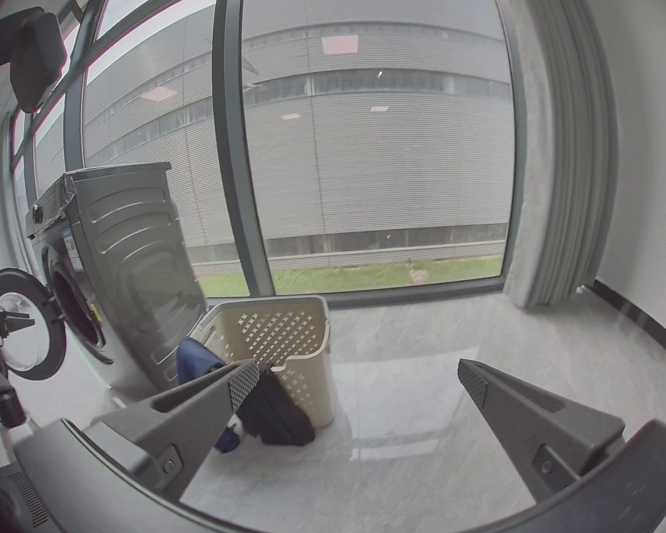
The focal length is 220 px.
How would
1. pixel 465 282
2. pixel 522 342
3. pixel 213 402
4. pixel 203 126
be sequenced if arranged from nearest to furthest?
pixel 213 402, pixel 522 342, pixel 203 126, pixel 465 282

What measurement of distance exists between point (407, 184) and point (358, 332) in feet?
2.457

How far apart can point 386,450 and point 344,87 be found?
4.478 ft

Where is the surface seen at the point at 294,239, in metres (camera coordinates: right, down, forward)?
(-0.203, -0.140, 1.112)

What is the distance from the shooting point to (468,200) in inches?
38.12

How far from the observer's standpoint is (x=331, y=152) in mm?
913

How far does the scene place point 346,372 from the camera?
78.2 centimetres

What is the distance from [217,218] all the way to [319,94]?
0.807 meters

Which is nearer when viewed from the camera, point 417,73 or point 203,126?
point 417,73

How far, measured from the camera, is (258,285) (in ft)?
3.503

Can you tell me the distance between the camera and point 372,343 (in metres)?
0.906

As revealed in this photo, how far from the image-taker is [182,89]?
0.788 m

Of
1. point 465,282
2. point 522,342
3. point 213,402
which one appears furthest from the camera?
point 465,282

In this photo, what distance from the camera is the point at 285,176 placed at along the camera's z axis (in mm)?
972

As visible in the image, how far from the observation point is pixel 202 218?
1.087 meters

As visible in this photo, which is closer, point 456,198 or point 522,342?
point 522,342

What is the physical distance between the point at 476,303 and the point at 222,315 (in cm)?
119.6

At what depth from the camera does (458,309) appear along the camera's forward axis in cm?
100.5

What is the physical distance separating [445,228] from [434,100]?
2.142 ft

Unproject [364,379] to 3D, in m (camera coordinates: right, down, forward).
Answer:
(0.111, 0.420, 0.740)

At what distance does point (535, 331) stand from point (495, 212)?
2.212ft

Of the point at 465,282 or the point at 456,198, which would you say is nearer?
the point at 456,198

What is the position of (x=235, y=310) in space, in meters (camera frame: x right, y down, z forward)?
(-0.321, 0.144, 0.672)
